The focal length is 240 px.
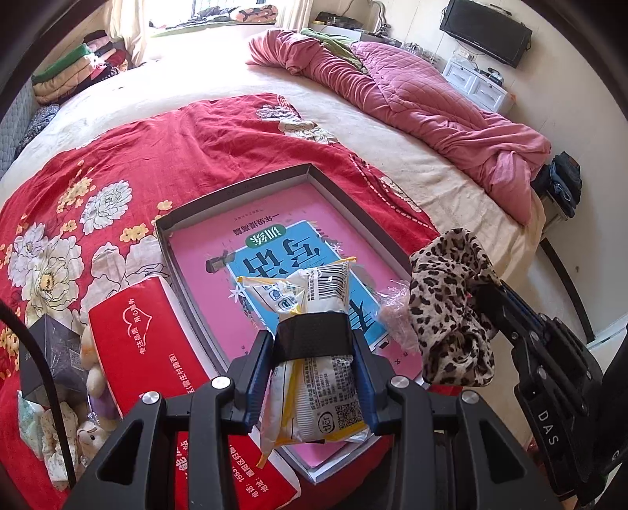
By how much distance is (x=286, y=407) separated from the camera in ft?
0.30

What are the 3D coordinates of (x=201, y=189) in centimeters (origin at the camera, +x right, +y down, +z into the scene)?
(-15.4, -11.9, 29.9)

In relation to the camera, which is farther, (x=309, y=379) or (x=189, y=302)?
(x=189, y=302)

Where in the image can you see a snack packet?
(314, 377)

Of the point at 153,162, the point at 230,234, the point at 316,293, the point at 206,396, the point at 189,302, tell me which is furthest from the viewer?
the point at 153,162

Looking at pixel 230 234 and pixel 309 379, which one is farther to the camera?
pixel 230 234

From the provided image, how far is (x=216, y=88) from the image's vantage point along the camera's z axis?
0.52m

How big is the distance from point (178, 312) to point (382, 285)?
0.21 meters

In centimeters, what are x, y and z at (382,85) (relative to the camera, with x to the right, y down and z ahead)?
(21.0, -56.3, 53.0)

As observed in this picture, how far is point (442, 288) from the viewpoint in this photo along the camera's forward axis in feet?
0.37

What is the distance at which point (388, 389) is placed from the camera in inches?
2.93

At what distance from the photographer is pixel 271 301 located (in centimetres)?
11.5

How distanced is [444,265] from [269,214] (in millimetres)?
223

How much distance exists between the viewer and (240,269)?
248 millimetres

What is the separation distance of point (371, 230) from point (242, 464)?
27.3 centimetres

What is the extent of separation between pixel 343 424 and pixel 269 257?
20.0cm

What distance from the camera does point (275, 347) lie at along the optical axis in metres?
0.10

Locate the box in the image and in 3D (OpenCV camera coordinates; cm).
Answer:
[236, 194], at (-9.5, -10.0, 28.1)

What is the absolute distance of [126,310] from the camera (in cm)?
12.6
